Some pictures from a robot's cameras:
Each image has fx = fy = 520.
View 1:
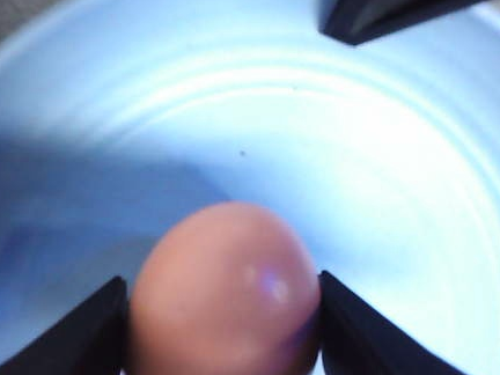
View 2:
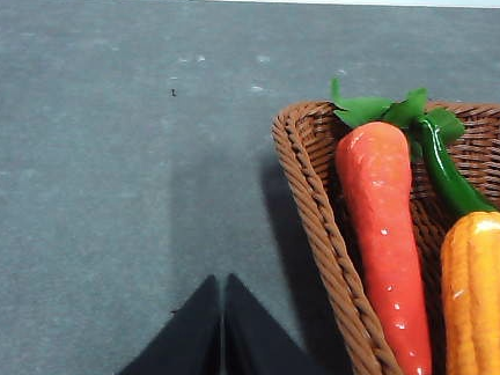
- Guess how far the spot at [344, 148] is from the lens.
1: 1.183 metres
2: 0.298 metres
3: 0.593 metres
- 2
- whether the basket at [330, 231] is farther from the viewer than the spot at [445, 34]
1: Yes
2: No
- 2
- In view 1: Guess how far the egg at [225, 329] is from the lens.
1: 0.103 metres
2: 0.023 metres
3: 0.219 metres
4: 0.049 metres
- 1
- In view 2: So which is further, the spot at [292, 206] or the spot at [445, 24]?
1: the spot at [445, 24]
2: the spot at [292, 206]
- 1
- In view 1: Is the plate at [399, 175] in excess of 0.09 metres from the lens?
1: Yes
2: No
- 1
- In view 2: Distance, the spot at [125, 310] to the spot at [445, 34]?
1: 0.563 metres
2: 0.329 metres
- 1
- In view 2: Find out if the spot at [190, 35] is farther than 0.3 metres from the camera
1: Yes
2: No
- 1
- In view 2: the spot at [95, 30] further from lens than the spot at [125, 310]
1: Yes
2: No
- 1
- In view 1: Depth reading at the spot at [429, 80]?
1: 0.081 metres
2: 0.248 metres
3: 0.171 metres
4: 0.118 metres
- 3
